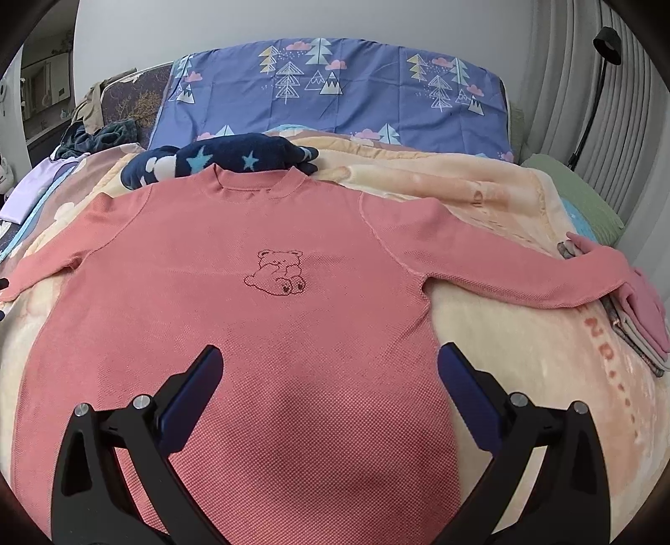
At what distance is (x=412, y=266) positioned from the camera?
217 millimetres

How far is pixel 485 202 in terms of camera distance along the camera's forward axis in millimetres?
462

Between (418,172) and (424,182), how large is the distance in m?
0.070

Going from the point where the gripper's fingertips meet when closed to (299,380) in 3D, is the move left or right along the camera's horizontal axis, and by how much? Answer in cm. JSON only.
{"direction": "left", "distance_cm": 2.1}

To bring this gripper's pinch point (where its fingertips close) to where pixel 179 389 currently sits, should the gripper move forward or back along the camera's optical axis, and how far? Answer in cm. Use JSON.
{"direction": "back", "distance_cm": 5.7}

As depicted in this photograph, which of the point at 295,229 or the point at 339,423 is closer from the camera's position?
the point at 339,423

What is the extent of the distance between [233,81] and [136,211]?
2.699 ft

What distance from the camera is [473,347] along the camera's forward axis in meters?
0.167

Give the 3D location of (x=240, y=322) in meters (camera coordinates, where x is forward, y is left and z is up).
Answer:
(0.180, 0.068, -0.037)

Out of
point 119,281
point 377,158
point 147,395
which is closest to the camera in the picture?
point 147,395

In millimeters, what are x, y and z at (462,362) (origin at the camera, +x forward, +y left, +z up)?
(89, -52, -36)

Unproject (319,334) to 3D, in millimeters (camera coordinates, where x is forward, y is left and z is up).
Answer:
(177, 9, -44)

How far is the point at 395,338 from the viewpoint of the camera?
17.3 cm

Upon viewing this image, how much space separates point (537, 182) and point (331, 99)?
73.5 centimetres

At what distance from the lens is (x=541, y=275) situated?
0.228 metres

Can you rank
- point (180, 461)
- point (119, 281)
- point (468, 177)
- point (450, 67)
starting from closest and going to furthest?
1. point (180, 461)
2. point (119, 281)
3. point (468, 177)
4. point (450, 67)

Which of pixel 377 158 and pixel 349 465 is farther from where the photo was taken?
pixel 377 158

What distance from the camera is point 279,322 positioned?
183 millimetres

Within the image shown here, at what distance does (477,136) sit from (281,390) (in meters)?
1.083

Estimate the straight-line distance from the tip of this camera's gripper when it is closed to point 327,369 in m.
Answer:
0.038

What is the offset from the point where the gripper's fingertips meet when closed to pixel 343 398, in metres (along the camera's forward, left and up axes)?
(0.014, -0.006, -0.040)

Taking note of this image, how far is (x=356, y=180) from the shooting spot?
431 mm

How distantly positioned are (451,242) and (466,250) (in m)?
0.019

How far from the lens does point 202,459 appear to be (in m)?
0.104

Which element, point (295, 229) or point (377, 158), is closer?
point (295, 229)

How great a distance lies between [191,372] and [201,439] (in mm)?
70

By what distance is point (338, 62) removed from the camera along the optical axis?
28.90 inches
